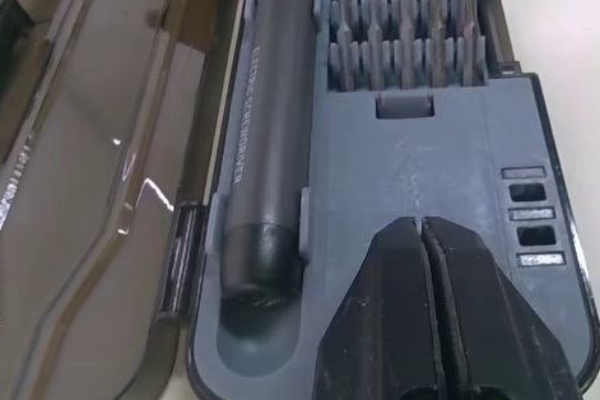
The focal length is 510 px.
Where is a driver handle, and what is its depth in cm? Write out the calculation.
Position in the image: (271, 105)
Edges: (245, 93), (313, 98)
Size in the image = √((313 − 245)² + (98 − 93)²) = 68 px
Real size ≈ 1.6 cm
Depth = focal length × real size / size in the image = 510 × 1.6 / 68 = 12.0 cm
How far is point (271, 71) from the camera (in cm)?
12.3
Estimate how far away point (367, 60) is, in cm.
13.3
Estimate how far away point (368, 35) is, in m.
0.133
